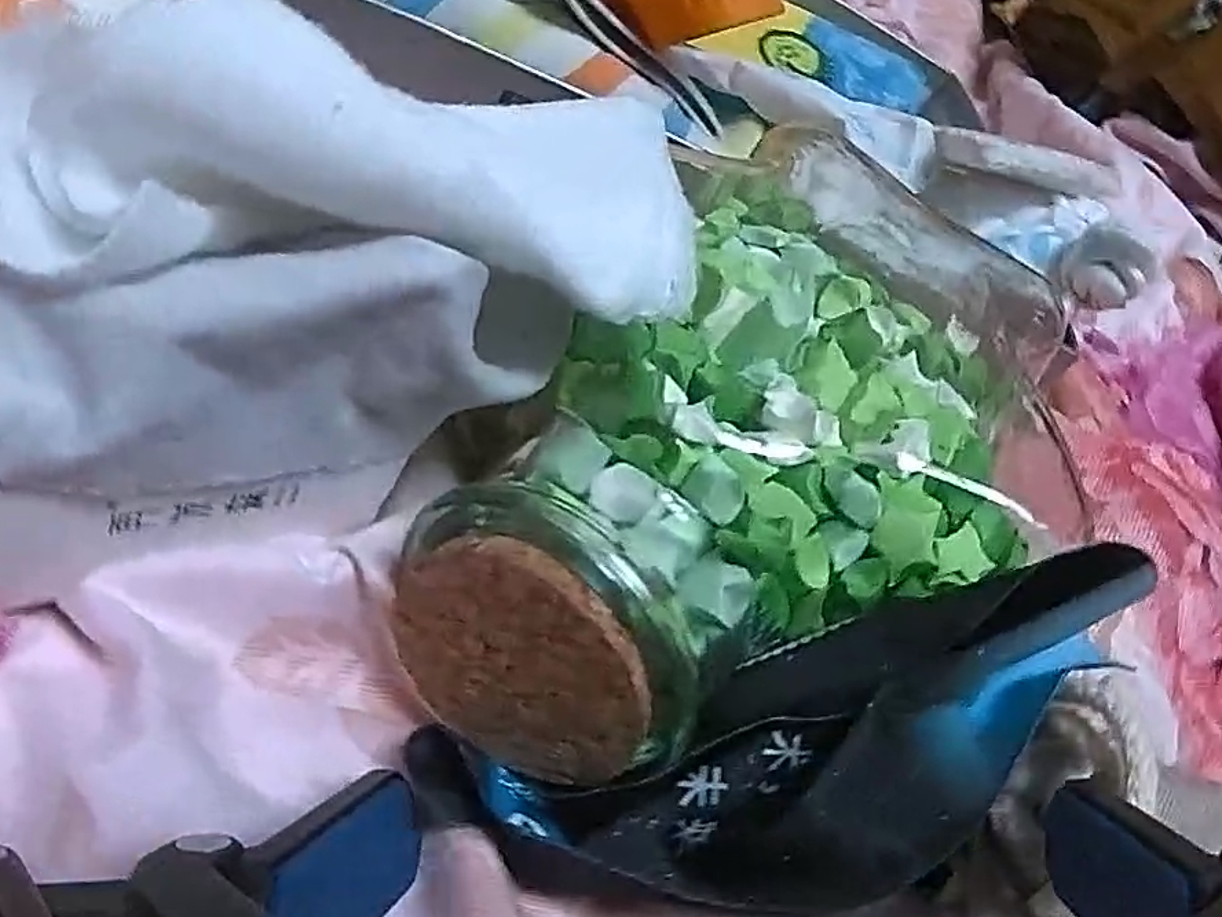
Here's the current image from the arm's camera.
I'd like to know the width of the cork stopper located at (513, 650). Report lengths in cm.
~4.4 centimetres
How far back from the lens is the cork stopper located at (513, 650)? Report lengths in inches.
~5.8 inches
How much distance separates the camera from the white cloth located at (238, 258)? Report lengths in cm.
~11.8 centimetres
